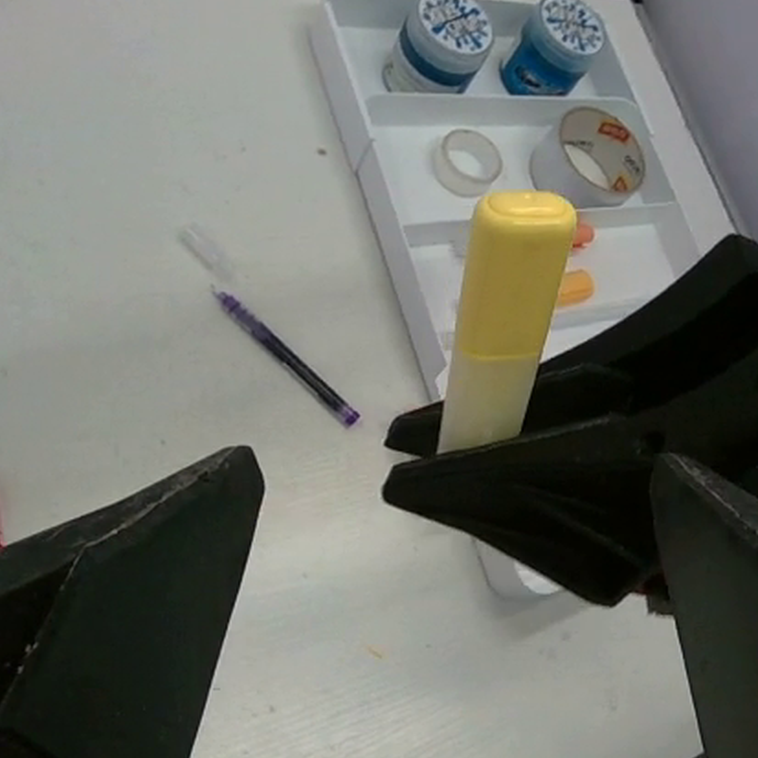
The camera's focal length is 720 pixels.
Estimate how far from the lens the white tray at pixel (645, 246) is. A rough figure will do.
around 0.62 m
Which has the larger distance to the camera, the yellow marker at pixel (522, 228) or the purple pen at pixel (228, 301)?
the purple pen
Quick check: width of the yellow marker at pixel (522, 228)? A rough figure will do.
around 0.02 m
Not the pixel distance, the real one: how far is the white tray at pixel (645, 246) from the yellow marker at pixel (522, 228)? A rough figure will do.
around 0.49 m
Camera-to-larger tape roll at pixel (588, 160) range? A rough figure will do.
around 0.61 m
